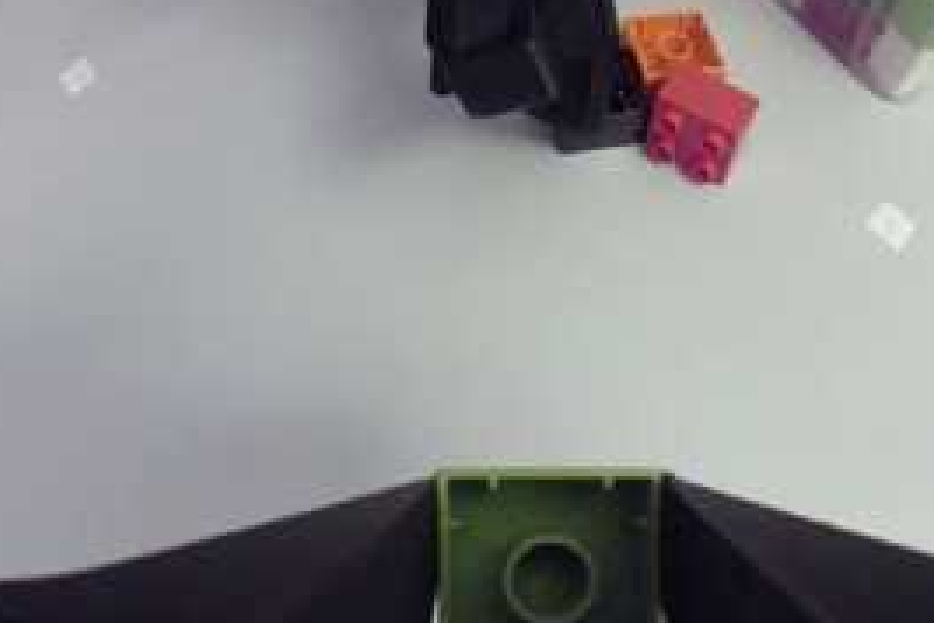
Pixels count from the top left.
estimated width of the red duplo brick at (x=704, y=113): 3.0 centimetres
